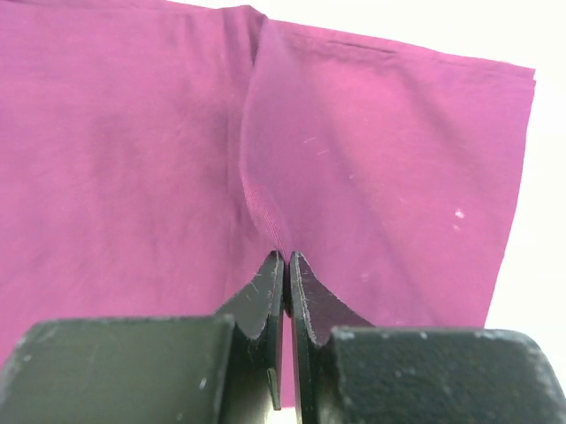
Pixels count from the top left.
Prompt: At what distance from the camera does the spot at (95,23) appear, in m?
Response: 0.227 m.

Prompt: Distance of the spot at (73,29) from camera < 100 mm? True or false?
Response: False.

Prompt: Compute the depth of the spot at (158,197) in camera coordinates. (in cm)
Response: 25.2 cm.

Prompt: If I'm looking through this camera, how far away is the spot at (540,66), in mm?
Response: 270 mm.

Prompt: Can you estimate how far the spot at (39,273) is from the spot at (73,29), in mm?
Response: 171 mm.

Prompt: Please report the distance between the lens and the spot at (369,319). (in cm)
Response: 28.3 cm.

